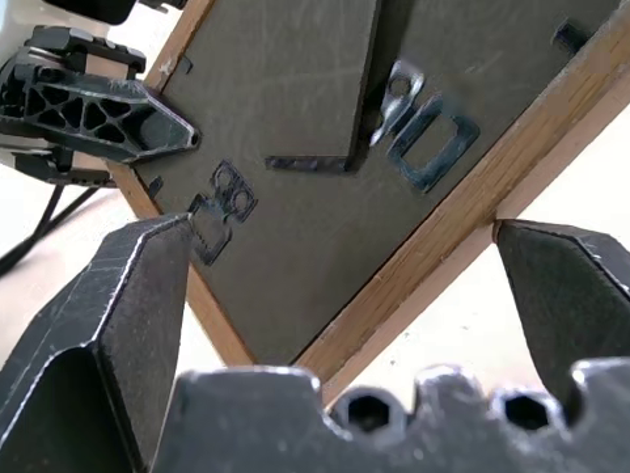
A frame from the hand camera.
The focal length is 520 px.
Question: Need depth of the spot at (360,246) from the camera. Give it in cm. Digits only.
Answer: 12.6

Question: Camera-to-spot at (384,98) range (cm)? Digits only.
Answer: 12.7

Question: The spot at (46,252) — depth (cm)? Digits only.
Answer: 37.5

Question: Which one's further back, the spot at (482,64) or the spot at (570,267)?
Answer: spot at (482,64)

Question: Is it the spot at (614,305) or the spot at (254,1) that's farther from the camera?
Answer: spot at (254,1)

